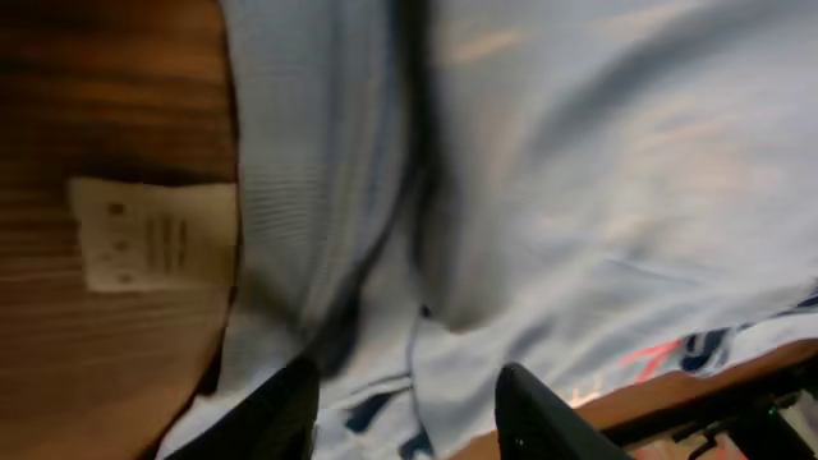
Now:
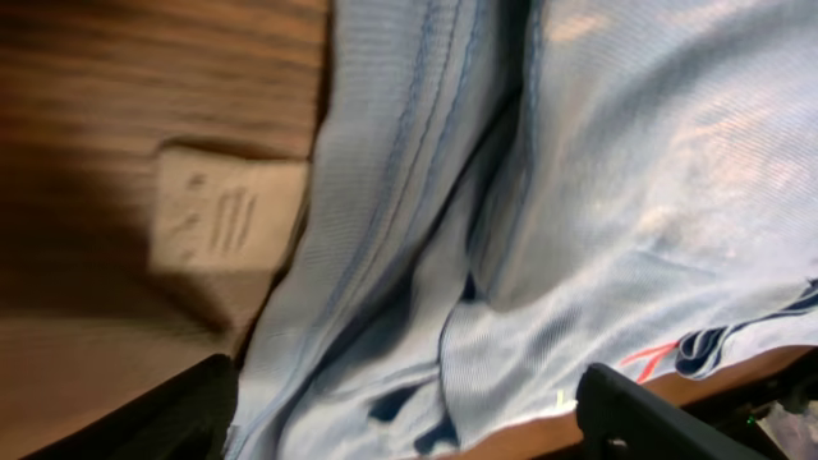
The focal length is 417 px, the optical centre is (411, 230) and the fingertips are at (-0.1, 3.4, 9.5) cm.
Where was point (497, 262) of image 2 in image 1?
[447, 280]
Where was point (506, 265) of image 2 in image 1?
[457, 282]
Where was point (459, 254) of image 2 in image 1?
[409, 273]
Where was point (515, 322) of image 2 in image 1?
[486, 333]
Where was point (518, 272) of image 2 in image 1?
[472, 289]
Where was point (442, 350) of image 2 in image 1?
[412, 361]
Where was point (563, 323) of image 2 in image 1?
[537, 333]
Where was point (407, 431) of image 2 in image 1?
[384, 439]
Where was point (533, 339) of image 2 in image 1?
[508, 348]
